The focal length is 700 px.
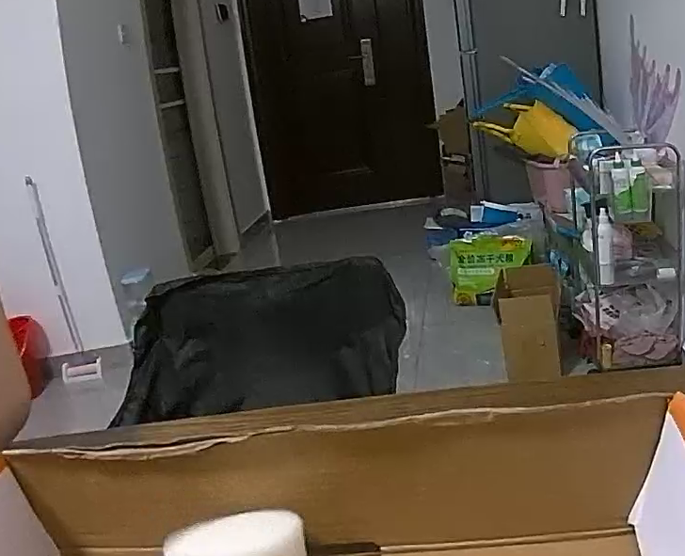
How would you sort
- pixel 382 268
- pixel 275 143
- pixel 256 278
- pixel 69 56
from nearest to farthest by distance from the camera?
pixel 382 268, pixel 256 278, pixel 69 56, pixel 275 143

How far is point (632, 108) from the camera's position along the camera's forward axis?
2.177 meters

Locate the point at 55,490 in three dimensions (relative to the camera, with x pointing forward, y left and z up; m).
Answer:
(0.326, 0.151, -0.099)

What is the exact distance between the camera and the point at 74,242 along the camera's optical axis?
267.3cm

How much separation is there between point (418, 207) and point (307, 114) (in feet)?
3.238

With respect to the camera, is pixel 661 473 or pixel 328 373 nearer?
pixel 661 473

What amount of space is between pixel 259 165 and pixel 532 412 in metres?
4.625

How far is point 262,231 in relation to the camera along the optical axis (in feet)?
15.368

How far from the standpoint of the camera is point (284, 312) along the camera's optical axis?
3.841ft

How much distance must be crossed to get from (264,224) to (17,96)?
2.491 metres

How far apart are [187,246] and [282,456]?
3450 millimetres

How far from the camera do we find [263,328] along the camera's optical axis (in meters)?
1.189

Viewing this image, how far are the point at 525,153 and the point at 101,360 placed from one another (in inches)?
74.53

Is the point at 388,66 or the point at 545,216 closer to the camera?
the point at 545,216

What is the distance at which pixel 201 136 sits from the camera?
12.802 ft

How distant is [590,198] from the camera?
1.881 m

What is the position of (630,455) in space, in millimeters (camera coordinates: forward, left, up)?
(264, -118, -72)

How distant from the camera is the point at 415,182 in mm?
4712

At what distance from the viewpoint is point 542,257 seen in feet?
8.087

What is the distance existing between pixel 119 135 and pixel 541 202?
1782mm

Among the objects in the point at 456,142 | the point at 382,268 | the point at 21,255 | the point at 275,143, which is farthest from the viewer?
the point at 275,143

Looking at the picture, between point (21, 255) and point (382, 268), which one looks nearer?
point (382, 268)

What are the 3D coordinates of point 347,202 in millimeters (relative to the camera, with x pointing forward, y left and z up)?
(4811, -26, 516)
